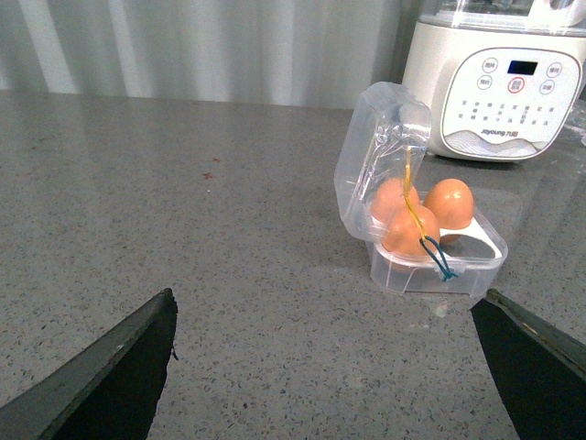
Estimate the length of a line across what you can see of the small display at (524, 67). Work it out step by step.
True span ≈ 3.0 cm
Opposite edges: (509, 66), (535, 68)
Span in pixels = √((535 - 509)² + (68 - 66)²) = 26 px
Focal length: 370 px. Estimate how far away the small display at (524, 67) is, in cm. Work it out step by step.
Distance from the camera = focal length · true span / span in pixels = 370 · 3.0 / 26 = 42.7 cm
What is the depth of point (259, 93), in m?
0.708
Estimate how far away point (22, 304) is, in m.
0.251
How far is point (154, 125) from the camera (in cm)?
60.3
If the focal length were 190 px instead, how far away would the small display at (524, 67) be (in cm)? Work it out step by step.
Distance from the camera = focal length · true span / span in pixels = 190 · 3.0 / 26 = 21.9 cm
